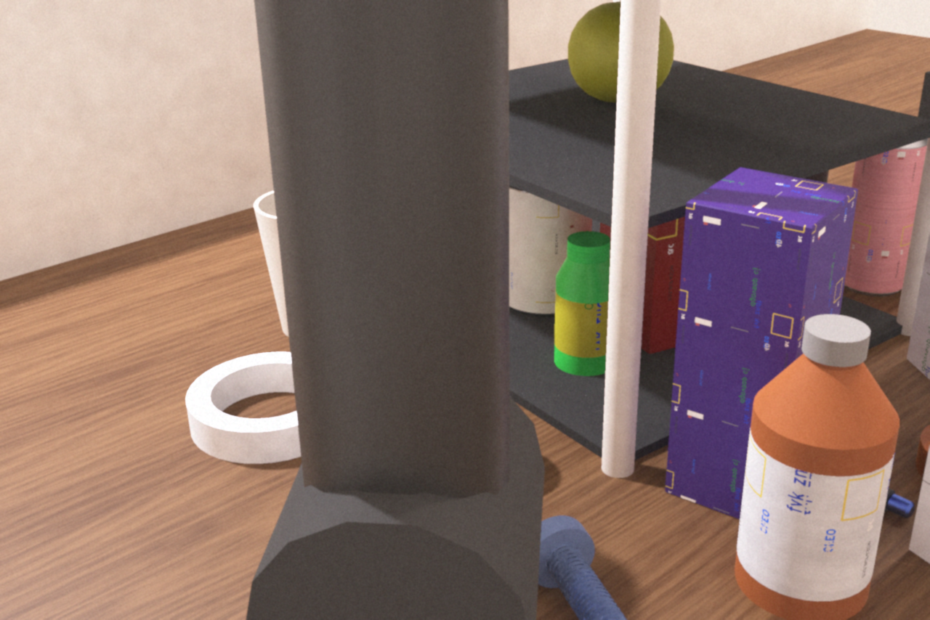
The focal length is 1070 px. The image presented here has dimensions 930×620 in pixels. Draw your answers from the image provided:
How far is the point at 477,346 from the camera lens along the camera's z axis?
0.342 metres

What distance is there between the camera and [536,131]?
30.27 inches

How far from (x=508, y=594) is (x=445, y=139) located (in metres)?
0.148

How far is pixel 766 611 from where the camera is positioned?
557 mm

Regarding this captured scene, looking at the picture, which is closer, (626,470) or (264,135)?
(626,470)

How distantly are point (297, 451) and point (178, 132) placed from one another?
18.29 inches

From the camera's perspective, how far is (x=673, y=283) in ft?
2.557

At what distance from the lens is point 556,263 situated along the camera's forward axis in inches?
32.81

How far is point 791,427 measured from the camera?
51.2 centimetres

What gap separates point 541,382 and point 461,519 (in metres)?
0.416

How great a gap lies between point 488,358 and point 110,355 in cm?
55.8

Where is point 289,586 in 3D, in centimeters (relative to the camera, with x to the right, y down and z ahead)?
(-5.8, 9.1, 35.4)

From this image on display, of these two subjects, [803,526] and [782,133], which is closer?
[803,526]

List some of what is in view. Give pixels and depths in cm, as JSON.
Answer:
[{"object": "can", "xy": [883, 219], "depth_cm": 86.3}]

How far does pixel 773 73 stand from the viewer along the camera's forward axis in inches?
62.79

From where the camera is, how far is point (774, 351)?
0.572 meters

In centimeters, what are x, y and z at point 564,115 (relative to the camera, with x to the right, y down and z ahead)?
(7.5, -14.6, 80.5)

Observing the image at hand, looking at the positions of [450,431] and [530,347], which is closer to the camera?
[450,431]
